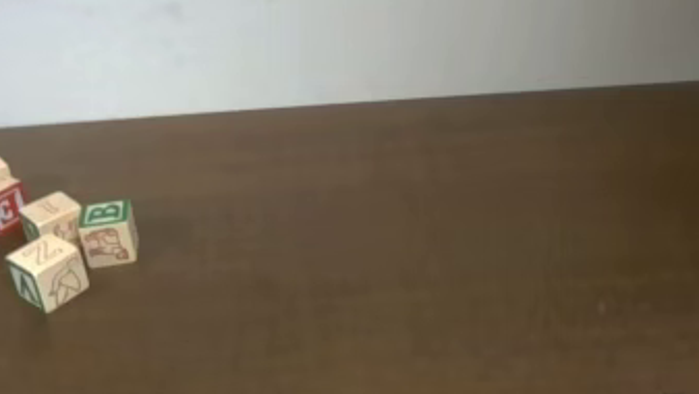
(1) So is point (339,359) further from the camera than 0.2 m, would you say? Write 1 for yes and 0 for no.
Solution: 1
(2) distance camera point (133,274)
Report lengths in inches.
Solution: about 16.2 in
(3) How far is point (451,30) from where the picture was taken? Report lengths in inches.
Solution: about 23.8 in
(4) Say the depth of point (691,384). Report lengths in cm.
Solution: about 33.0 cm
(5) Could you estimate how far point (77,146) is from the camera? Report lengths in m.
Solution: about 0.573 m
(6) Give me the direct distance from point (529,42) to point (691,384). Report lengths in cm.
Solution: about 36.9 cm
